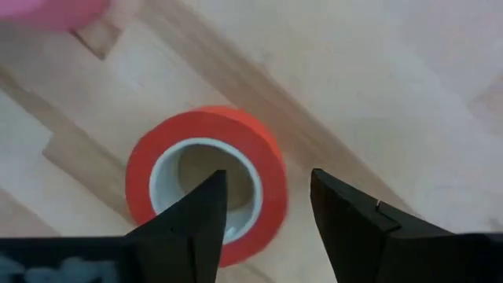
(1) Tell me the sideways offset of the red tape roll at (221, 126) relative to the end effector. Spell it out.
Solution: Left by two centimetres.
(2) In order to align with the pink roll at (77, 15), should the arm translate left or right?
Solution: Left.
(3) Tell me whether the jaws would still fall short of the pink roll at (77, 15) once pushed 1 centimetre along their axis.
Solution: Yes.
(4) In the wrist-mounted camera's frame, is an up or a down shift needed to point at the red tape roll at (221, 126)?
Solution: Up.
